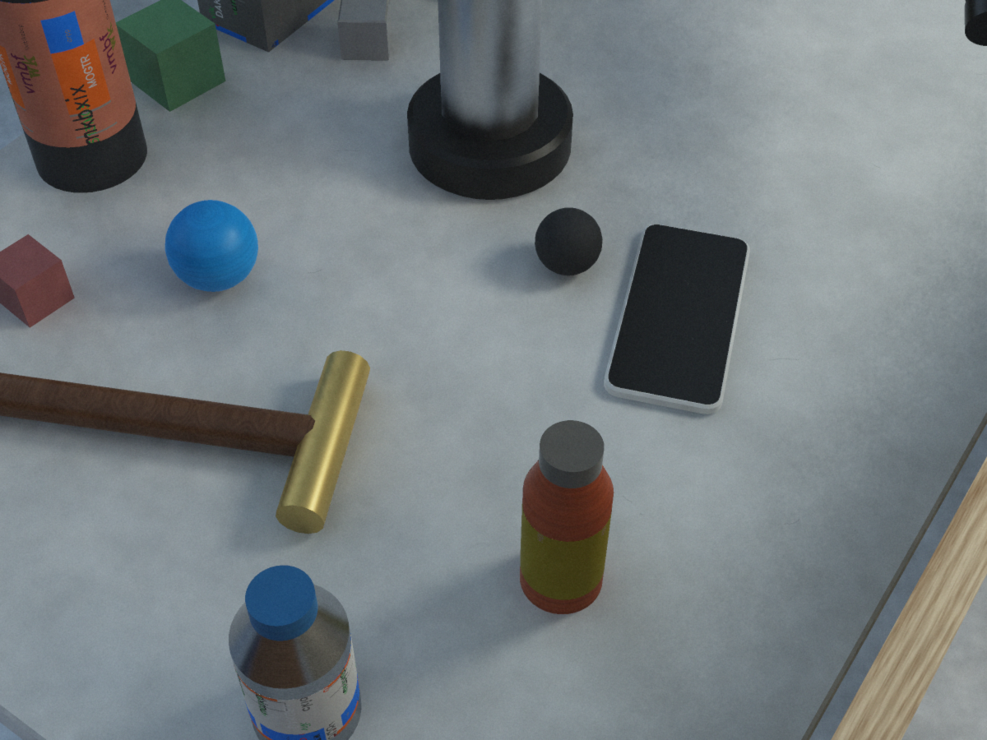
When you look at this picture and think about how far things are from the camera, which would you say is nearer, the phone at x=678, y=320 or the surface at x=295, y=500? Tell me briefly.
The surface at x=295, y=500, I think.
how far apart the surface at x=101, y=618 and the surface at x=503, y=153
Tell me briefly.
About 39 centimetres.
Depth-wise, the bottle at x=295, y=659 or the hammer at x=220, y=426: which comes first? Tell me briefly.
The bottle is the nearer one.
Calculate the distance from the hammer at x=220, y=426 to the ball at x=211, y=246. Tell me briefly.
It's about 12 centimetres.
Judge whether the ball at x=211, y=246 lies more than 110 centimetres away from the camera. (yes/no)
no
